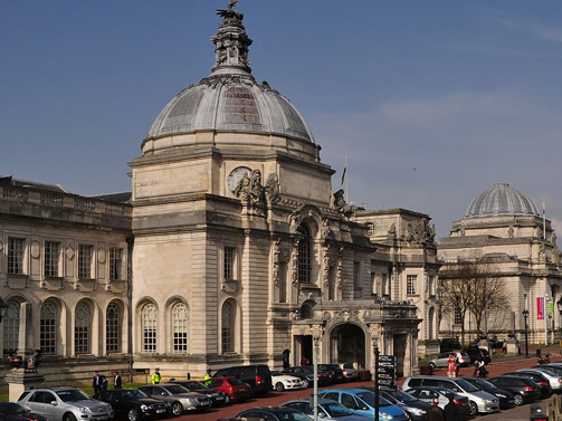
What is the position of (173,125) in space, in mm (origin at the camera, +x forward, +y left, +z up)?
(72994, 7954, 6298)

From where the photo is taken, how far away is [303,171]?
241ft

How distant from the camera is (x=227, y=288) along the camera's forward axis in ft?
210

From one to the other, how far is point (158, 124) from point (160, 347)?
61.9ft

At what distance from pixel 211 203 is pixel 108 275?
8.18 meters

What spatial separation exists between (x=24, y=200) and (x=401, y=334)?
26.9 meters

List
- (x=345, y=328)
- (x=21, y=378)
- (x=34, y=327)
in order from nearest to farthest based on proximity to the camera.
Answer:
(x=21, y=378)
(x=34, y=327)
(x=345, y=328)

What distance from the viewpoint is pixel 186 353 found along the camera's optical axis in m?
62.5

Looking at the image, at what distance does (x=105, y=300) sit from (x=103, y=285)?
1.02m

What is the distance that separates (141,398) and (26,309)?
34.7ft

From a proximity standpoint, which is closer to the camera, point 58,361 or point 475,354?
point 58,361

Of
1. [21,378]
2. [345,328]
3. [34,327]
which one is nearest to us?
[21,378]

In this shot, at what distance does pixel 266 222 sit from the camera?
6744 centimetres

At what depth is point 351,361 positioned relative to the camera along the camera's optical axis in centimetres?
7070

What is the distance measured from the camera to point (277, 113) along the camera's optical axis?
7361cm

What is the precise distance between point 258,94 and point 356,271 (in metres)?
16.4

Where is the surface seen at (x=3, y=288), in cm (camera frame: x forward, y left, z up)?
(5583, 1571, -443)

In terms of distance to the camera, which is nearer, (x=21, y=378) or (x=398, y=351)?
(x=21, y=378)

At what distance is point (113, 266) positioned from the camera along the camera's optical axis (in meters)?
64.5

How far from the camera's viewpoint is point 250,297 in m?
65.3

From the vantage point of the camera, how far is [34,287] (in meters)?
57.8

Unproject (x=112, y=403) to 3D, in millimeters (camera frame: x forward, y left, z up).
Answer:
(42769, 7327, -8394)
